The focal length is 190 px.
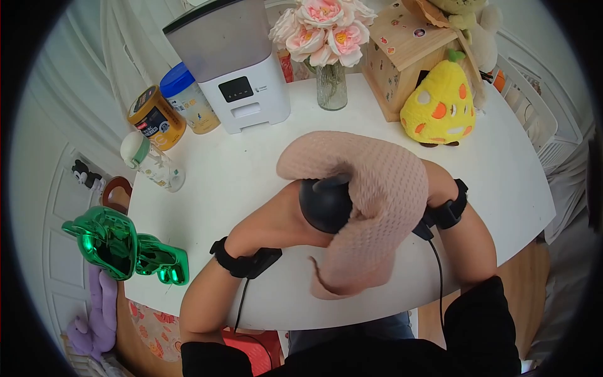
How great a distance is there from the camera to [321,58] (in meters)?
0.267

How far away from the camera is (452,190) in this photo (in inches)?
6.76

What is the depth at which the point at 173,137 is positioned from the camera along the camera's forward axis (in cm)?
46.2

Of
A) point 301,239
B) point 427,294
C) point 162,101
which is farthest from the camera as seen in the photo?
point 162,101

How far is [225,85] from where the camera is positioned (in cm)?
32.2

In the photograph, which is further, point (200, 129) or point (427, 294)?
point (200, 129)

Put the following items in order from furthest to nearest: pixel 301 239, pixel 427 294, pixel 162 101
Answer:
1. pixel 162 101
2. pixel 427 294
3. pixel 301 239

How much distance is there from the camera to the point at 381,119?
1.357 feet

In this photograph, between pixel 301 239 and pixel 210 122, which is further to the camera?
pixel 210 122

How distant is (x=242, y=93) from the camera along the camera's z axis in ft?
1.131

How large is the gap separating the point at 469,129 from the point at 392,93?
195mm

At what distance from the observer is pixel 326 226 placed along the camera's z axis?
0.627ft

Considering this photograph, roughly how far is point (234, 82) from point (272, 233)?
11.49 inches

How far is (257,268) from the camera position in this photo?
276mm

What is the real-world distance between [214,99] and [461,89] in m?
0.495

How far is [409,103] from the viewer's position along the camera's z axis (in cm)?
31.9

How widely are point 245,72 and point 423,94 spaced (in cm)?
34.1

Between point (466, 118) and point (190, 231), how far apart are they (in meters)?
0.629

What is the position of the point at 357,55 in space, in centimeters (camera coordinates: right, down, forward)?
(9.0, -22.7, 27.8)

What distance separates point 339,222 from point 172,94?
447 millimetres

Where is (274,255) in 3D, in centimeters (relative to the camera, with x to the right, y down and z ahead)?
(-4.8, 10.7, 27.8)

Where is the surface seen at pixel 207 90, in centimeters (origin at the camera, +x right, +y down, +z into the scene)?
(-20.2, -19.3, 32.5)

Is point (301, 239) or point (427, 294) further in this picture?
point (427, 294)
